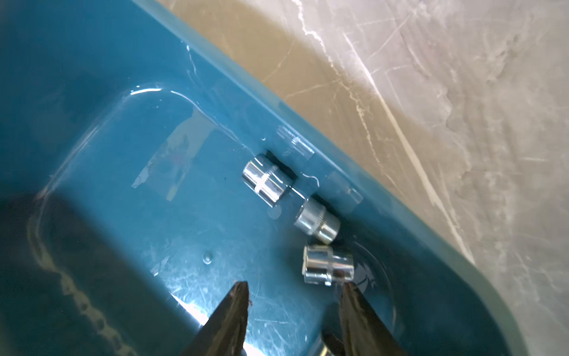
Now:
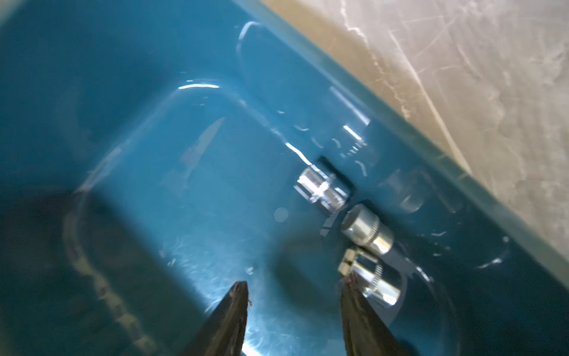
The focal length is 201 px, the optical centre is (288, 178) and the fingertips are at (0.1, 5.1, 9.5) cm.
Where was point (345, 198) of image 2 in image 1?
[287, 187]
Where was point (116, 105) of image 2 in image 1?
[70, 111]
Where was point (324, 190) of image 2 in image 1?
[265, 180]
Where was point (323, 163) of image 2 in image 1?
[266, 156]
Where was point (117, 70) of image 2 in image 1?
[67, 78]
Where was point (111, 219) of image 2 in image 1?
[74, 218]
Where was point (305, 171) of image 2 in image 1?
[248, 164]
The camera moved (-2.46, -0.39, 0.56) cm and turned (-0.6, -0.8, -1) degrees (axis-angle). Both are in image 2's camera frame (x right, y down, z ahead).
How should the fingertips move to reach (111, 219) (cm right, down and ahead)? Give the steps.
In image 1: (74, 218)
Lens distortion: small
Corrected for the turn = (74, 218) rotated by (0.6, 0.8, 1) degrees = (80, 212)
Disparity in x = 80 - 111 = -31 px
Pixels from centre = 80 - 288 = -208 px
Depth = (focal length × move right - pixels from centre × move ahead) / disparity = (201 × (-2.46) - (-208) × 0.56) / (-31) = (-494.46 - (-116.48)) / (-31) = -377.98 / (-31) = 12.2 cm
Right of the camera ≈ -10.8 cm
Down from the camera ≈ 2.3 cm
Offset = (right, down, depth) - fingertips = (-10.8, 2.3, 12.2) - (0.1, 5.1, 9.5) = (-10.9, -2.8, 2.7) cm
Is that point where the fingertips would close? no
